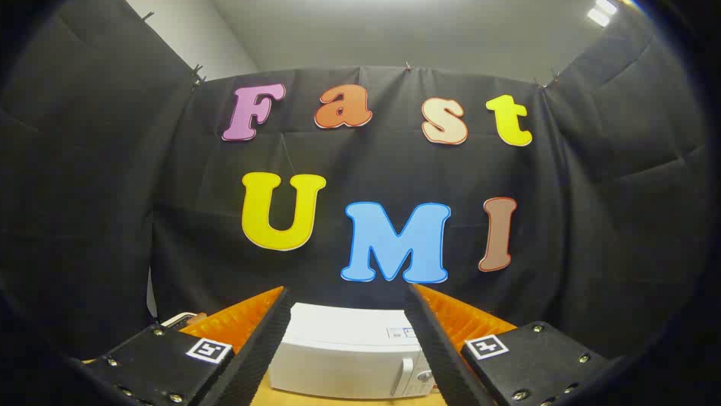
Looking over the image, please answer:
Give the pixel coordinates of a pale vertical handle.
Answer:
(402, 377)

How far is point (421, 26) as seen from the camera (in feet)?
5.09

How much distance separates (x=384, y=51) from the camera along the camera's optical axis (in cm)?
192.9

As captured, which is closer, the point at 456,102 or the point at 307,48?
the point at 456,102

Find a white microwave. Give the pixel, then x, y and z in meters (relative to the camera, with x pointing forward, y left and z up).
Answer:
(341, 351), at (0.441, 0.035, -0.366)

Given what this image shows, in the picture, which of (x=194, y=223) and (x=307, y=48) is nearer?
(x=194, y=223)

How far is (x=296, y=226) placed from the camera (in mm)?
794

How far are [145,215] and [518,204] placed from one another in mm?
1447

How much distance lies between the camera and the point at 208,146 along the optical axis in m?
0.88

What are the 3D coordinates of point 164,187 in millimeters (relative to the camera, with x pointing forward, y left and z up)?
(809, 820, 61)

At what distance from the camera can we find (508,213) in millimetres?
761

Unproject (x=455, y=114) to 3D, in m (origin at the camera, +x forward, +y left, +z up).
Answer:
(0.870, -0.378, 0.393)

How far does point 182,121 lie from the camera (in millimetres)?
895

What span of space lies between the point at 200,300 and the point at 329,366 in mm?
642

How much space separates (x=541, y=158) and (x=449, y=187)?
447 mm

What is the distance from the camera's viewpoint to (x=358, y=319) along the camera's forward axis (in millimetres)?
622

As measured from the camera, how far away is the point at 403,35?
169.1cm

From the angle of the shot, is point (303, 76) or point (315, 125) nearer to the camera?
point (315, 125)

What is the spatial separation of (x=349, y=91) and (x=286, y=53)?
179.8 cm
